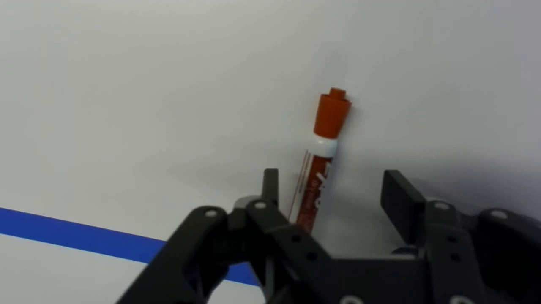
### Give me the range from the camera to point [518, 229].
Point [518, 229] sits about 4.2in away.

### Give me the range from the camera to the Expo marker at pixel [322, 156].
The Expo marker at pixel [322, 156] sits about 7.6in away.

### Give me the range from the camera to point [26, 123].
Point [26, 123] sits about 8.4in away.

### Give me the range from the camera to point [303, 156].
Point [303, 156] sits about 8.0in away.

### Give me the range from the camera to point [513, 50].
Point [513, 50] sits about 6.9in away.

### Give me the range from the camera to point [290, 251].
Point [290, 251] sits about 3.5in away.

